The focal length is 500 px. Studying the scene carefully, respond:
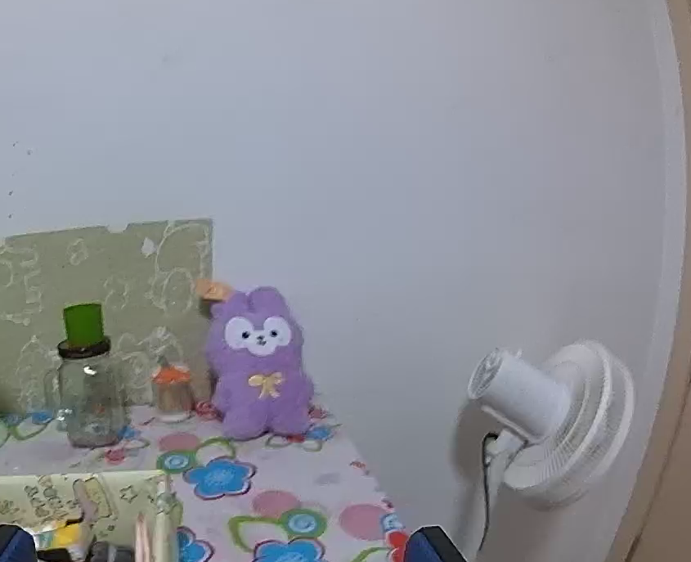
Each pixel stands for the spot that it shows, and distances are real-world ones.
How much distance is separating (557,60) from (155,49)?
735mm

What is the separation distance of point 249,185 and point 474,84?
1.445 ft

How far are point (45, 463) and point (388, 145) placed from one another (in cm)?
68.9

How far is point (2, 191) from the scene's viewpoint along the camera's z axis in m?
0.612

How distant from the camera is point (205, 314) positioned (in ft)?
2.437

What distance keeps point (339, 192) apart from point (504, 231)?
0.318 meters

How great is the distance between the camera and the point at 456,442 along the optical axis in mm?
933

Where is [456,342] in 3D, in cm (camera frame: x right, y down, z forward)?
(20.2, 10.2, 89.3)

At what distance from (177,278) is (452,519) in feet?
2.431

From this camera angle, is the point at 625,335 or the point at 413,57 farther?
the point at 625,335

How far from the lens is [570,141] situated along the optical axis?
3.005ft

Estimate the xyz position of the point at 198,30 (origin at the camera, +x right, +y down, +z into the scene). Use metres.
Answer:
(-0.191, -0.387, 0.673)

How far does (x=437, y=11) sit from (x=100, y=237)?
26.74 inches

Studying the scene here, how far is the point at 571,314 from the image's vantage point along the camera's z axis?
97.8 cm

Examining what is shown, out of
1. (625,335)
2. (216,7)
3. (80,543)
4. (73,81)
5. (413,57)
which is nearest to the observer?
(80,543)

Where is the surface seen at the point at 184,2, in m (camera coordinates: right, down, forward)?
(-0.207, -0.438, 0.659)

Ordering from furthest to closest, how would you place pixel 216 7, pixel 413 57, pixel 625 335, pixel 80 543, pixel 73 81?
pixel 625 335 > pixel 413 57 > pixel 216 7 > pixel 73 81 > pixel 80 543

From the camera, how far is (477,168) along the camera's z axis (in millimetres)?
855

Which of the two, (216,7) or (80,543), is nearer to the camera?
(80,543)

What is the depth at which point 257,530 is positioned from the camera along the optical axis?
1.451 ft

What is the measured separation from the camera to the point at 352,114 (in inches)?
30.31

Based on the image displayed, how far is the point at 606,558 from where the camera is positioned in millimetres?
1144

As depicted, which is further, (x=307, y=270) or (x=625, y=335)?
(x=625, y=335)
